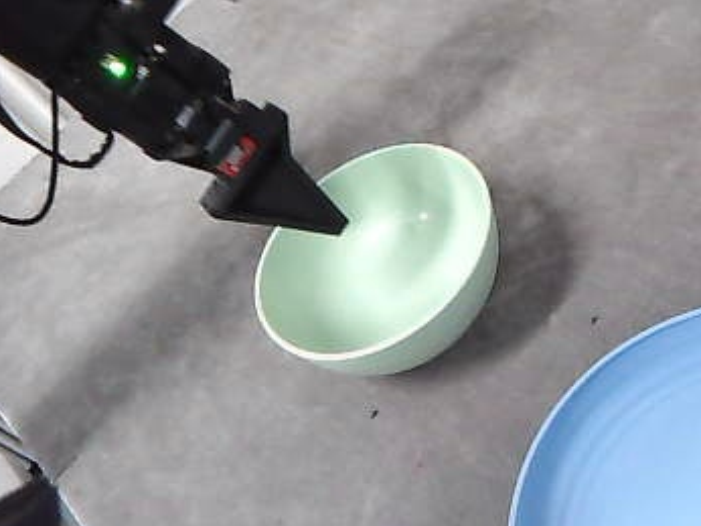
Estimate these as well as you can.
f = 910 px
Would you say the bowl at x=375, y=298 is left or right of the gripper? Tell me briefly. Relative to my fingers, the bowl at x=375, y=298 is on my left.
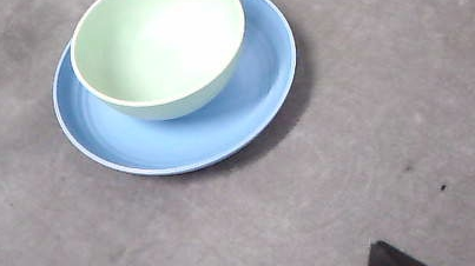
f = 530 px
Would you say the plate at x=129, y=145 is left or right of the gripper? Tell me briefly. Relative to my fingers, the plate at x=129, y=145 is on my left.
